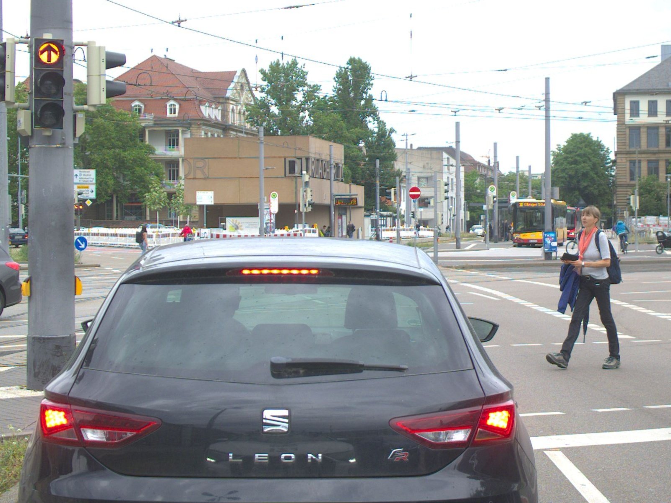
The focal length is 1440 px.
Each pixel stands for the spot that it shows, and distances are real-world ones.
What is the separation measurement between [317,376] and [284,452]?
0.81 feet

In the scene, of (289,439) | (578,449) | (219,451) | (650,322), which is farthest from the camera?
(650,322)

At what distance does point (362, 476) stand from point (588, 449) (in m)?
5.92

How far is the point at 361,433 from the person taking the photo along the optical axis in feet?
14.2

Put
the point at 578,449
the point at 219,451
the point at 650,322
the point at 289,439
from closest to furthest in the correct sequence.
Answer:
the point at 289,439, the point at 219,451, the point at 578,449, the point at 650,322

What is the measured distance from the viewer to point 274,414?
14.1 feet

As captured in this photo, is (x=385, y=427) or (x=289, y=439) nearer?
(x=289, y=439)

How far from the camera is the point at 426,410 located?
4.40m

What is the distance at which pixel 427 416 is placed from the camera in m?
4.40

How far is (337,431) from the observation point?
423cm

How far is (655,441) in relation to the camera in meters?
10.4

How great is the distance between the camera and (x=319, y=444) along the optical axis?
168 inches

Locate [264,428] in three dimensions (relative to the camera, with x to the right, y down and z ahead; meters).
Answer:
(-0.21, 0.52, 4.27)

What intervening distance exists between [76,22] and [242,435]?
30.8 ft

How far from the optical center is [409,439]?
4.32 meters

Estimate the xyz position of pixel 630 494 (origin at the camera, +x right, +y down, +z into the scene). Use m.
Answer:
(1.69, 1.38, 8.22)

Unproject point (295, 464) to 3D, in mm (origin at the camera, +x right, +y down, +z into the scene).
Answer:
(-121, 638, 4344)

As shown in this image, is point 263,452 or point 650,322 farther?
point 650,322

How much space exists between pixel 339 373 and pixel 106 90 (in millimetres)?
9204

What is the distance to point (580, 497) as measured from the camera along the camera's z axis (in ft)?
26.4

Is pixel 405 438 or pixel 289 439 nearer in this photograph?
pixel 289 439

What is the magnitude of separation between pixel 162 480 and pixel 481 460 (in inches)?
38.6

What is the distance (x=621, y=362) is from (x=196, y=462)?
39.9 ft
